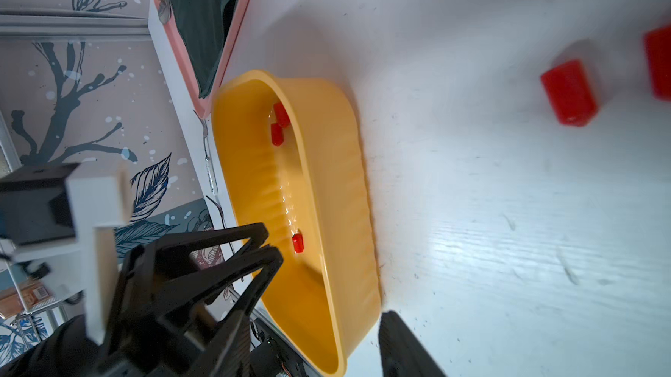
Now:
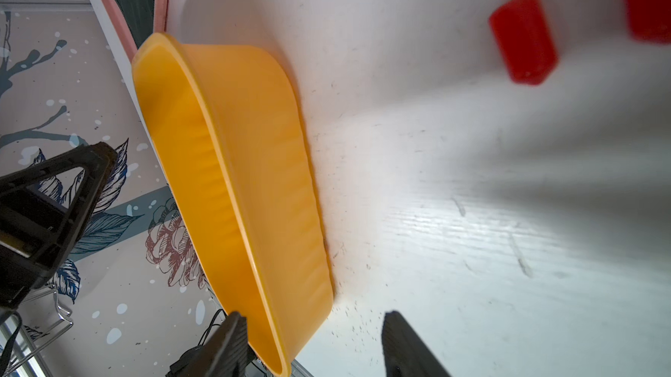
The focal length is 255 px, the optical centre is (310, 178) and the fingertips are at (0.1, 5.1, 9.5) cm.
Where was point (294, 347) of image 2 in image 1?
[349, 346]
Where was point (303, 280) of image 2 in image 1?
[358, 284]
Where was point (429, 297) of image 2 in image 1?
[477, 304]
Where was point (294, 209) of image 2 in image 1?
[354, 220]
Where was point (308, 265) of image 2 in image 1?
[362, 270]
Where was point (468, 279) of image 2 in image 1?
[516, 287]
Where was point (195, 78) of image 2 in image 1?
[292, 105]
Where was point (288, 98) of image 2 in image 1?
[352, 125]
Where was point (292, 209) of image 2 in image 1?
[353, 220]
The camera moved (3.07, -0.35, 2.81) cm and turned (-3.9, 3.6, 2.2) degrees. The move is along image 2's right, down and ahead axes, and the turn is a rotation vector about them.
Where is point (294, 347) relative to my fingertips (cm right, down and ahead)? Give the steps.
In image 1: (349, 346)
Lens distortion: small
With the camera's turn undone = (349, 346) rotated by (3.9, -3.6, -2.2) degrees = (337, 320)
Disparity in x = 337 − 294 = 43 px
Pixels from centre = 337 − 310 = 27 px
Depth = (focal length × move right − pixels from centre × move ahead) ÷ disparity = (255 × 3.07 − 27 × 2.81) ÷ 43 = (782.85 − 75.87) ÷ 43 = 706.98 ÷ 43 = 16.4 cm
Right of the camera ≈ -1.0 cm
Down from the camera ≈ 10.1 cm
From the fingertips = (right, down, depth) − fingertips = (-1.0, 10.1, 16.4) − (0.1, 5.1, 9.5) = (-1.1, 5.0, 6.9) cm
If I closed now, would that point be between the fingertips? no
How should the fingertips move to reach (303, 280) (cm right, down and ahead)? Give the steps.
In image 1: (358, 284)
Lens distortion: small
With the camera's turn undone = (358, 284) rotated by (3.9, -3.6, -2.2) degrees = (344, 262)
Disparity in x = 344 − 303 = 41 px
Pixels from centre = 344 − 310 = 34 px
Depth = (focal length × move right − pixels from centre × move ahead) ÷ disparity = (255 × 3.07 − 34 × 2.81) ÷ 41 = (782.85 − 95.54) ÷ 41 = 687.31 ÷ 41 = 16.8 cm
Right of the camera ≈ -0.5 cm
Down from the camera ≈ 6.3 cm
From the fingertips = (right, down, depth) − fingertips = (-0.5, 6.3, 16.8) − (0.1, 5.1, 9.5) = (-0.6, 1.2, 7.3) cm
If I closed now, would that point be between the fingertips? no
